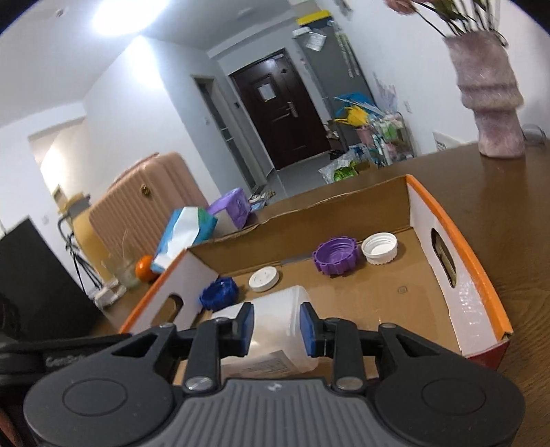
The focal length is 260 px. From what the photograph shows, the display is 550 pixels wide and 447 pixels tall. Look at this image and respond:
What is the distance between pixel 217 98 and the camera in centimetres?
352.6

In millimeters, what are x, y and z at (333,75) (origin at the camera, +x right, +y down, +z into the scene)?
(631, -1889, 2289)

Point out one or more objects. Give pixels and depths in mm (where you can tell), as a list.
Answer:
- brown wooden table (523,248)
- box (481,275): 106 mm
- container (272,330)

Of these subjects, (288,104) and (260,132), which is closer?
(288,104)

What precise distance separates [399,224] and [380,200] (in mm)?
40

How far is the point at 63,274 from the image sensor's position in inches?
18.43

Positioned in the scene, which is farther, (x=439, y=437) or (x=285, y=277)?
(x=285, y=277)

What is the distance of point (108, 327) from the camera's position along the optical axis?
1.446 feet

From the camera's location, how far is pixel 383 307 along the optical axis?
0.211m

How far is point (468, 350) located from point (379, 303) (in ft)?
0.332

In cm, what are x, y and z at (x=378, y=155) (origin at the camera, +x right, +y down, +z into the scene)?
(87.2, -79.0, 195.8)

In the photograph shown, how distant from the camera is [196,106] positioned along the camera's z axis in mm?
2777

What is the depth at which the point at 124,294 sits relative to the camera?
55.8 cm

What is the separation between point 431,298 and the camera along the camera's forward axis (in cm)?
19.0

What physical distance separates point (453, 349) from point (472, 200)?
233mm

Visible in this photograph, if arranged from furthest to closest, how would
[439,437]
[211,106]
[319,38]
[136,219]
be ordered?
1. [211,106]
2. [319,38]
3. [136,219]
4. [439,437]

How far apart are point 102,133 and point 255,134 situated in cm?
277.5

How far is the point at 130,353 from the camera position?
7.1 centimetres
